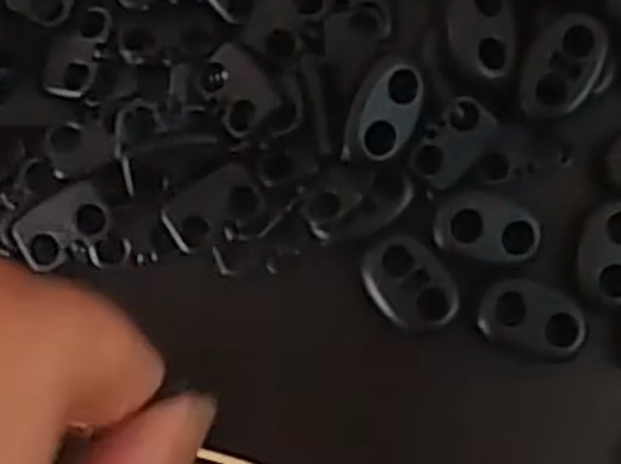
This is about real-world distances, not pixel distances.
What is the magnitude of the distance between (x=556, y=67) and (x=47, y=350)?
0.107m

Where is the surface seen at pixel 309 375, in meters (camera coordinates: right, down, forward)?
(0.000, 0.041, 0.274)

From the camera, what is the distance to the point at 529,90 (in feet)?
0.575

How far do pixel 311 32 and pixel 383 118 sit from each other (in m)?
0.023

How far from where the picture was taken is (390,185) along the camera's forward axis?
17.9cm

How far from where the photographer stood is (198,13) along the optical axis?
18.0cm

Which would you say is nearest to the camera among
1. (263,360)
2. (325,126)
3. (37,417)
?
(37,417)

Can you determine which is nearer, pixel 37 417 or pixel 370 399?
pixel 37 417

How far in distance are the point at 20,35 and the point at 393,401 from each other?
152 mm

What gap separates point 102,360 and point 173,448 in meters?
0.025

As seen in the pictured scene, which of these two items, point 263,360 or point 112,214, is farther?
point 263,360

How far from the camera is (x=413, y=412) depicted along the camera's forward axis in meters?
0.280

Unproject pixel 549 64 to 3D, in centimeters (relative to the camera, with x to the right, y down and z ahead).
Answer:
(4.4, -3.1, 17.4)

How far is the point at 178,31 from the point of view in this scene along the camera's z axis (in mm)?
179

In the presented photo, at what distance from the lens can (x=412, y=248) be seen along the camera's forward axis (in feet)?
0.586

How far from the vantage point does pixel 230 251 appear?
7.17 inches

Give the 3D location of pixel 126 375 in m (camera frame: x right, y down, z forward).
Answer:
(-0.024, 0.018, 0.126)

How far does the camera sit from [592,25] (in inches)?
6.82

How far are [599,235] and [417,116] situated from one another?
0.042 m

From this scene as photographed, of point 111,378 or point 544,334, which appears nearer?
point 111,378

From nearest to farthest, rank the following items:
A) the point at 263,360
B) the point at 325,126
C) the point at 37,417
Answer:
the point at 37,417, the point at 325,126, the point at 263,360

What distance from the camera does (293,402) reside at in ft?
0.897

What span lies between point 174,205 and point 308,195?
0.96 inches
